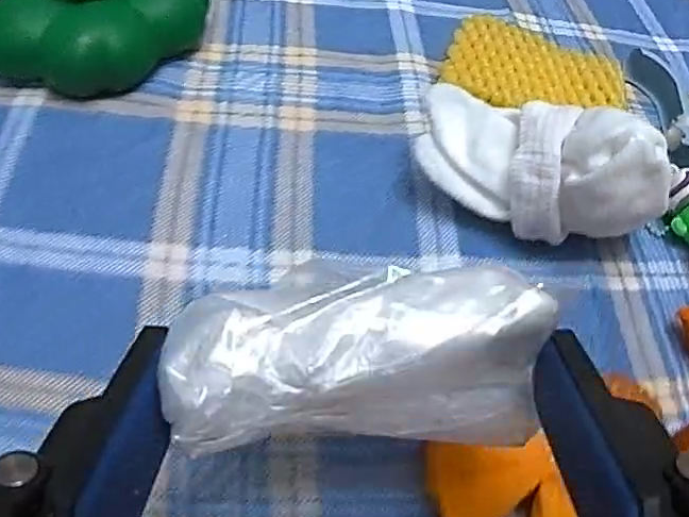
Question: Suppose someone pokes the green toy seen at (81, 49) so it slides right in the picture; does it go away from the centre or toward the centre of the frame?
Answer: toward the centre

Question: From the middle of the image, which direction, right or left, should a sideways sweep go so that it reaches the border having never met the green toy?
Answer: right

